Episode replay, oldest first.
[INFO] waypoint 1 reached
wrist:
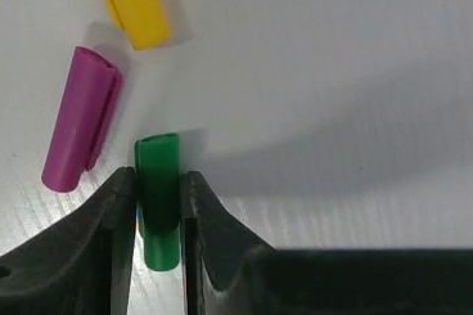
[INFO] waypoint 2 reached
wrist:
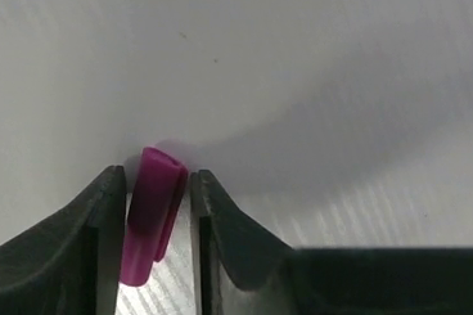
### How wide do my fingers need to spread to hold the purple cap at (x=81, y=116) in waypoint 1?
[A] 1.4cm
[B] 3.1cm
[A] 1.4cm

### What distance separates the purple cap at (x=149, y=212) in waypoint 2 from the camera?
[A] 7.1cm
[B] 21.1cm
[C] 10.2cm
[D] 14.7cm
[D] 14.7cm

